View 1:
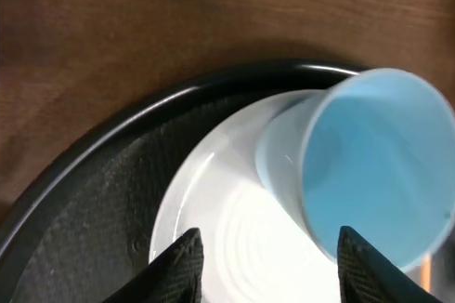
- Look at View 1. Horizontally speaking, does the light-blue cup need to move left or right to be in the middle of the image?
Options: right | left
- left
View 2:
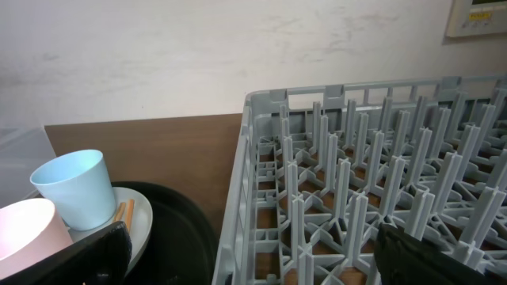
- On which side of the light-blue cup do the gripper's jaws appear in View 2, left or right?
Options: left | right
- right
